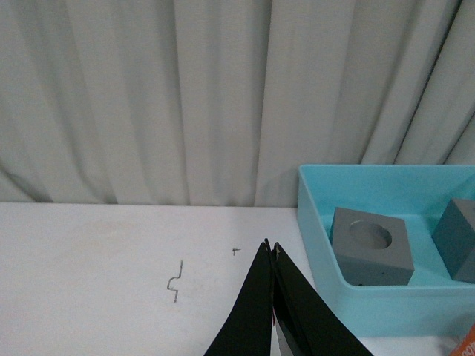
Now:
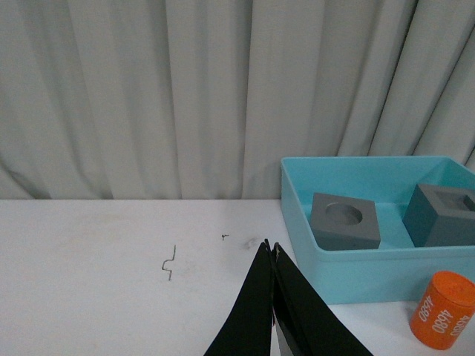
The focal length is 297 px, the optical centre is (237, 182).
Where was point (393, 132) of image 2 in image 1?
[426, 139]
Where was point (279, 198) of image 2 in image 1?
[295, 207]
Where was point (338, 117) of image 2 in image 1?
[365, 121]
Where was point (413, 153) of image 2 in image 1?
[445, 162]
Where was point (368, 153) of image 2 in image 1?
[395, 160]
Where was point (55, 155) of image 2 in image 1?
[54, 158]
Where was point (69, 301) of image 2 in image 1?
[66, 324]
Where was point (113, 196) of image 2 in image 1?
[116, 201]
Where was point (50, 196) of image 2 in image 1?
[51, 200]
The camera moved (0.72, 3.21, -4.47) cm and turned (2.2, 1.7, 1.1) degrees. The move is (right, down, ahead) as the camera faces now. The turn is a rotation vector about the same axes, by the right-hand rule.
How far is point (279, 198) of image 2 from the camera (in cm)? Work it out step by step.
Match in image 1: (295, 207)
Lens distortion: small
Without the rotation = (295, 207) rotated by (-2.2, -1.7, -1.1) degrees = (287, 217)
Disparity in y = 217 - 198 = 19 px
Pixels from centre = 217 - 182 = 35 px
Depth = (focal length * move down - pixels from centre * move ahead) / disparity = (297 * 3.21 - 35 * (-4.47)) / 19 = (953.37 - (-156.45)) / 19 = 1109.82 / 19 = 58.4 cm
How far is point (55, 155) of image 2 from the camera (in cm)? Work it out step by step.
Match in image 1: (54, 158)
Lens distortion: small
Without the rotation = (54, 158) rotated by (-2.2, -1.7, -1.1) degrees = (42, 173)
Disparity in y = 173 - 155 = 18 px
Pixels from centre = 173 - 182 = -9 px
Depth = (focal length * move down - pixels from centre * move ahead) / disparity = (297 * 3.21 - (-9) * (-4.47)) / 18 = (953.37 - 40.23) / 18 = 913.14 / 18 = 50.7 cm
